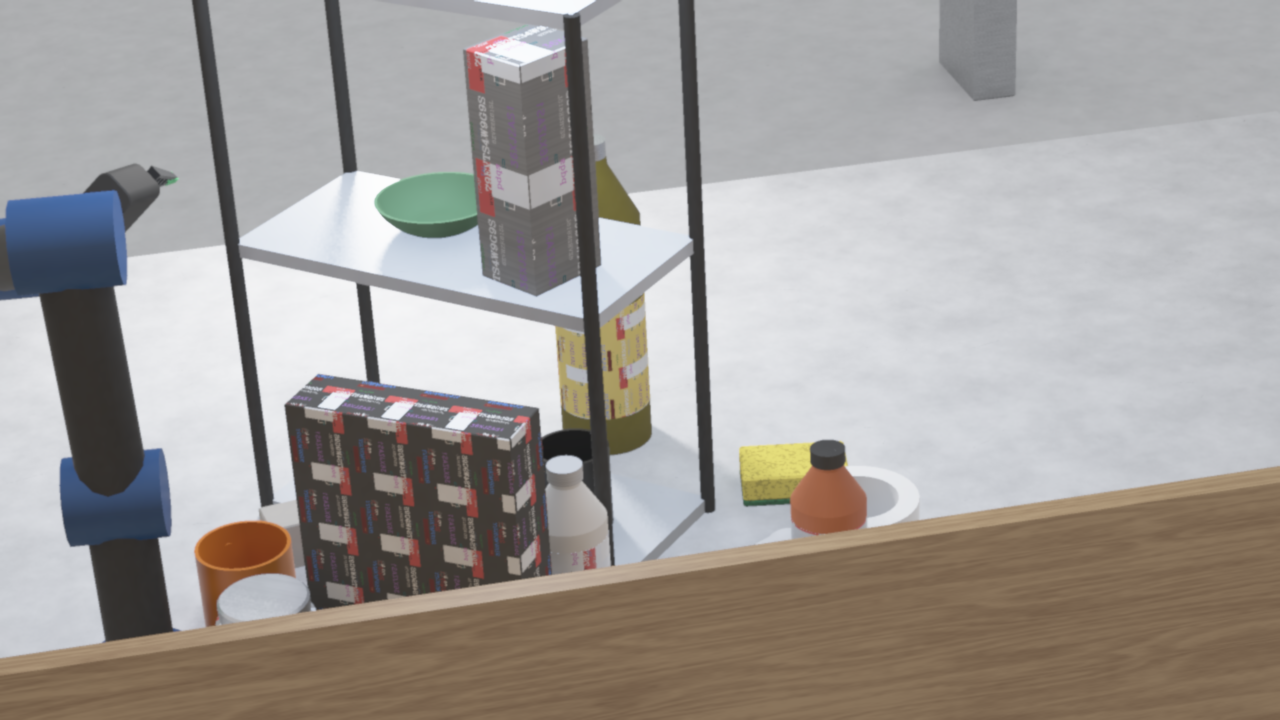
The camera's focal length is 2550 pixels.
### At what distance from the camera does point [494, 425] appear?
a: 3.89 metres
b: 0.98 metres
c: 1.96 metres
c: 1.96 metres

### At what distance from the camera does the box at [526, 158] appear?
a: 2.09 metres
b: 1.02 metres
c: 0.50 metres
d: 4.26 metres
a: 2.09 metres

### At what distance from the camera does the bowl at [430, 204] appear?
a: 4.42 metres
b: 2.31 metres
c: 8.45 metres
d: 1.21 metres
b: 2.31 metres

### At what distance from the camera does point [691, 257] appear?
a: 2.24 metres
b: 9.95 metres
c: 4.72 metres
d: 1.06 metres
a: 2.24 metres

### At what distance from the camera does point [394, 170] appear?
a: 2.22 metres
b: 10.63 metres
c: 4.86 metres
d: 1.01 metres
c: 4.86 metres

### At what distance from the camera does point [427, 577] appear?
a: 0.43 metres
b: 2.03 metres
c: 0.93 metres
b: 2.03 metres

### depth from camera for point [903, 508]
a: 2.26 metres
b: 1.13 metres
a: 2.26 metres

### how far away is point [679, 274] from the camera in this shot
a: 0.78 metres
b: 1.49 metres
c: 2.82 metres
c: 2.82 metres

